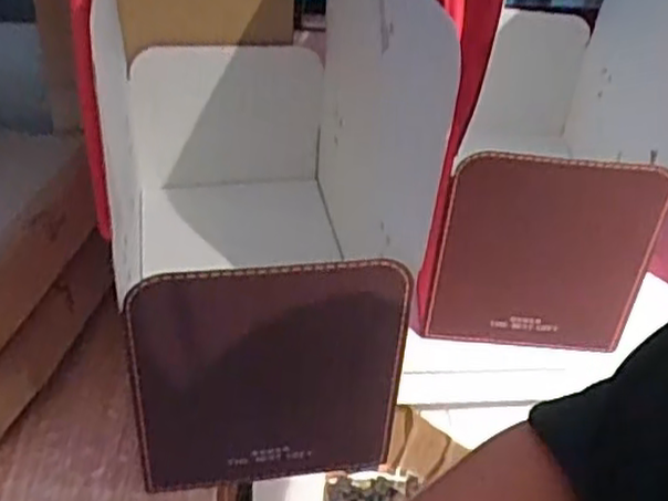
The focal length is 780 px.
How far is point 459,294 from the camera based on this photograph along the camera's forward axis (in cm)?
75.6

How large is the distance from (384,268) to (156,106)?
0.372 metres

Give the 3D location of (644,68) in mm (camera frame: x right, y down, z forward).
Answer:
(400, -235, 1003)

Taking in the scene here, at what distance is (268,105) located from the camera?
2.579ft

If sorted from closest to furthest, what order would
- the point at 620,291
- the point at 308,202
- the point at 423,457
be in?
the point at 620,291 → the point at 308,202 → the point at 423,457

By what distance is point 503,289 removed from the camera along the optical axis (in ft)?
2.464

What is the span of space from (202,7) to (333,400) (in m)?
0.426

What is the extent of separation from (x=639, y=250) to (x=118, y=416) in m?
0.491

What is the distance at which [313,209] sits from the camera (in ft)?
2.900

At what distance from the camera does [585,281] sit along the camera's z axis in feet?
2.446

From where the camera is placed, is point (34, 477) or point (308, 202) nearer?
point (34, 477)

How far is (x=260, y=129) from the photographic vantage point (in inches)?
31.85

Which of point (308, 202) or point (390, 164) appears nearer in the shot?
point (390, 164)

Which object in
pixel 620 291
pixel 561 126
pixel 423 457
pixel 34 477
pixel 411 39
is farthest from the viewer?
pixel 423 457

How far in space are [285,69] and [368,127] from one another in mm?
126

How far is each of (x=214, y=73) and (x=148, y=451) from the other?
0.360m

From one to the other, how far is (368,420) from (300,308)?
135 millimetres

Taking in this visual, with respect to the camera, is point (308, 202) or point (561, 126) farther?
point (561, 126)

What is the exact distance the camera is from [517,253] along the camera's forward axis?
721 mm

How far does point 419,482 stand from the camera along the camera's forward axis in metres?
1.333

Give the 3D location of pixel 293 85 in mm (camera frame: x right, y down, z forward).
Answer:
(-39, -161, 767)

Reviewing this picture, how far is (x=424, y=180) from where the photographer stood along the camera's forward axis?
2.431ft

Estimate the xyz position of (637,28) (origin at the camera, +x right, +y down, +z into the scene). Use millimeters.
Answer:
(377, -276, 968)
